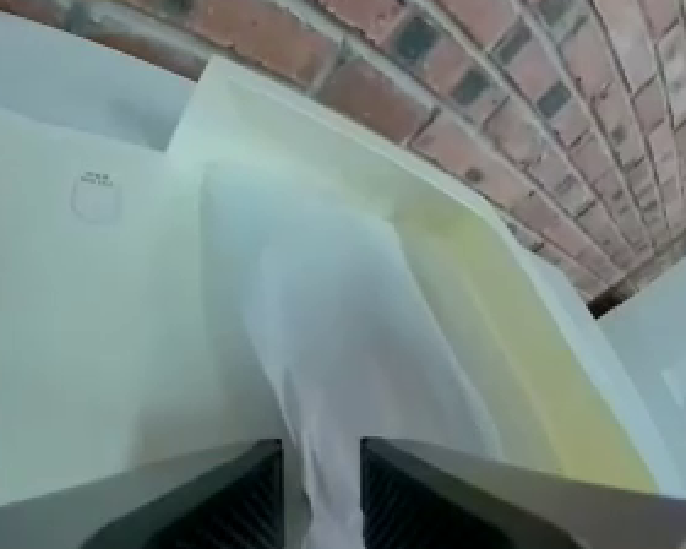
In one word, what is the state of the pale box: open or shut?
Open
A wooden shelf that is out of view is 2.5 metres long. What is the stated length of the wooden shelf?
2.5 metres
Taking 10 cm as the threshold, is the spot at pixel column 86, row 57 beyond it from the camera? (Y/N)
Y
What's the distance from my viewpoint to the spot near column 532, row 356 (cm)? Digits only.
20.0
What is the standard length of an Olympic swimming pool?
An Olympic swimming pool is 50 metres long.
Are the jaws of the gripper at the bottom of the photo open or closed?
They are open.
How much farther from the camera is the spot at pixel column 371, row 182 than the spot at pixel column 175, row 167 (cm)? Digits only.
4.4
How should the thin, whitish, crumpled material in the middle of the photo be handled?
Gently, to avoid tearing it.
